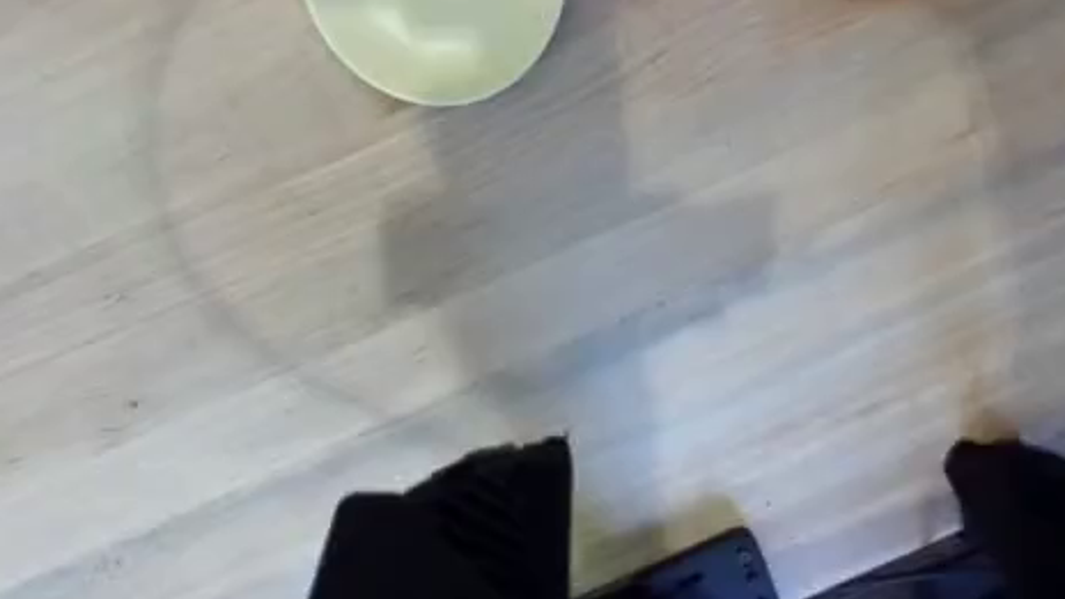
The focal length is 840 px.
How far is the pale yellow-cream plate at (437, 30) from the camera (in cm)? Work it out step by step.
True span ≈ 10.0 cm
Edges: (324, 42), (549, 42)
Span in the image = 549 - 324 = 225 px
Depth = focal length · true span / span in the image = 840 · 10.0 / 225 = 37.3 cm
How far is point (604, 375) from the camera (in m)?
0.45
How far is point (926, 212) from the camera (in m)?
0.45
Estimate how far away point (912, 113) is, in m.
0.43
